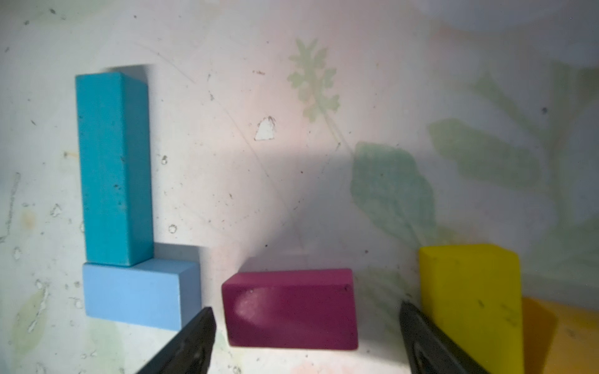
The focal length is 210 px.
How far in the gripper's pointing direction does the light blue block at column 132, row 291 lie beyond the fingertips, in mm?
10 mm

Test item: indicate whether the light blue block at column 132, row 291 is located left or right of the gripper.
left

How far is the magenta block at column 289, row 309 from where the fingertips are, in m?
0.011 m

